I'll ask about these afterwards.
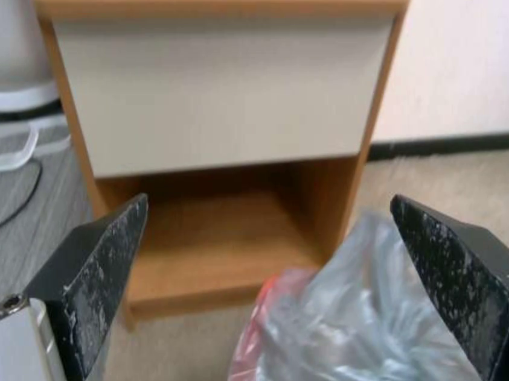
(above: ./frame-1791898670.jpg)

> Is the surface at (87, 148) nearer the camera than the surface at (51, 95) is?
Yes
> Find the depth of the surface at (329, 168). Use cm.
53.0 cm
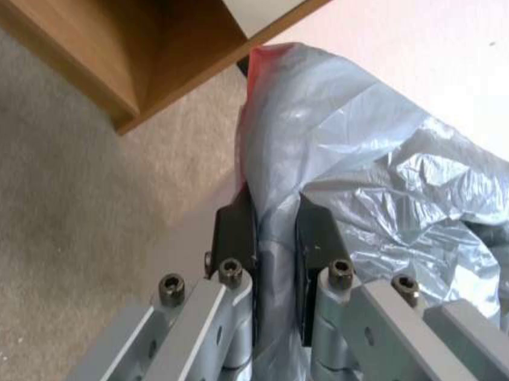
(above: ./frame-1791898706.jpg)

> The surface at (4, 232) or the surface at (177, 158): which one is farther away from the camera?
The surface at (177, 158)
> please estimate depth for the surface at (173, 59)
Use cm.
43.6 cm
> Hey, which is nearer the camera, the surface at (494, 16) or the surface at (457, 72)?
The surface at (494, 16)
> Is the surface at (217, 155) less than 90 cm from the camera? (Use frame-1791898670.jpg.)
Yes
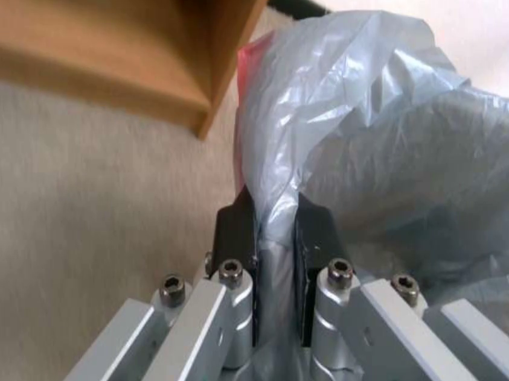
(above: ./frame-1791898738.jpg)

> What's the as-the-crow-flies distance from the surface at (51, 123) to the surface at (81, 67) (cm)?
7.9 cm
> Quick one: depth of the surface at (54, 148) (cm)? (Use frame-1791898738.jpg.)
38.0 cm
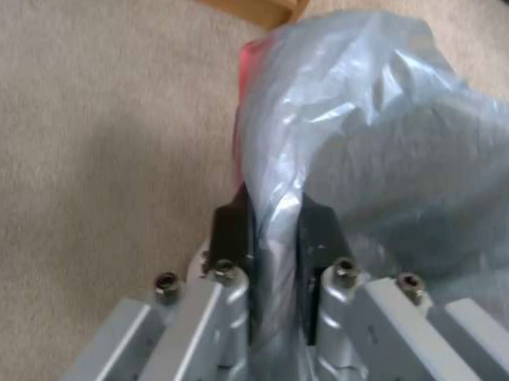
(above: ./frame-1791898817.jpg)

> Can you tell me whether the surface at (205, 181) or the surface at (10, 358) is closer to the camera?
The surface at (10, 358)
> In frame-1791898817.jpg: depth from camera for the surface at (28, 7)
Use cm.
33.5 cm
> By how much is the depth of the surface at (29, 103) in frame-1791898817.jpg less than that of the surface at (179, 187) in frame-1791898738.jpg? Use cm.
13.4 cm
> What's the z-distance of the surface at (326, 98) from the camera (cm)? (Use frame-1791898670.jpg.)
37.5 cm
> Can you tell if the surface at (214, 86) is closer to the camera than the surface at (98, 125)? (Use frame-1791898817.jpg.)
No
